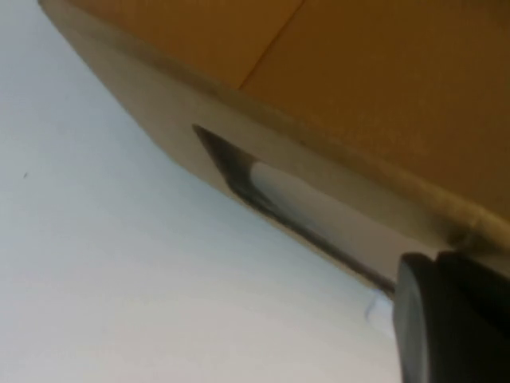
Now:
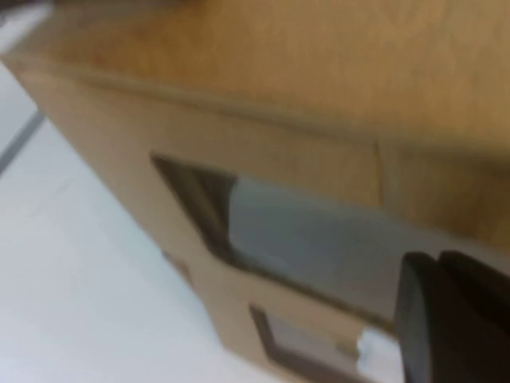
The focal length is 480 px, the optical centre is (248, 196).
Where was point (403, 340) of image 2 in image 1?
on the gripper
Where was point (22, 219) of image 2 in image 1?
out of view
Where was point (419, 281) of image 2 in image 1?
on the gripper
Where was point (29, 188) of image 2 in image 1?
out of view
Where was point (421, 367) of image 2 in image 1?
on the gripper
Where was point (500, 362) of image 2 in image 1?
on the gripper
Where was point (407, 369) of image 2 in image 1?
on the gripper
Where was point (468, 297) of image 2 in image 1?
on the gripper
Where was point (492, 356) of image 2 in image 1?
on the gripper
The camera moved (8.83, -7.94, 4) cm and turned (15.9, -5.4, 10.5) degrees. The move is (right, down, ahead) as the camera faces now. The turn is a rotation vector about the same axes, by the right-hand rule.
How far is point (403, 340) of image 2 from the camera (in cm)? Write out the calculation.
Match in image 1: it moves with the camera, so can't triangulate
Depth by eye: about 11.2 cm
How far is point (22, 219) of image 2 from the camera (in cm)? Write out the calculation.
Match in image 1: out of view, so can't triangulate
Depth by eye: about 51.4 cm
